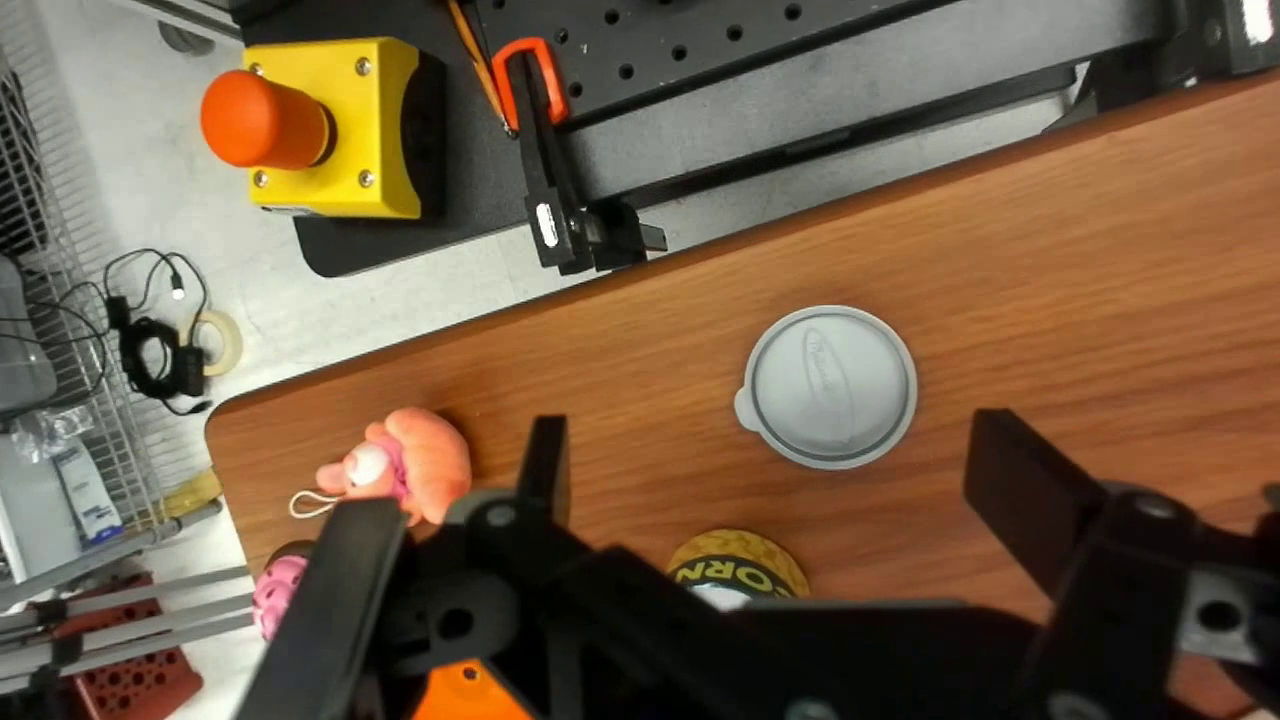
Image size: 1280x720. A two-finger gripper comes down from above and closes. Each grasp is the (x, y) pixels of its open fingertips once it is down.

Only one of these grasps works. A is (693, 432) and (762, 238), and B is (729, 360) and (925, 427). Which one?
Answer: B

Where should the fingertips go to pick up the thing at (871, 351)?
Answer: [[712, 370], [945, 400]]

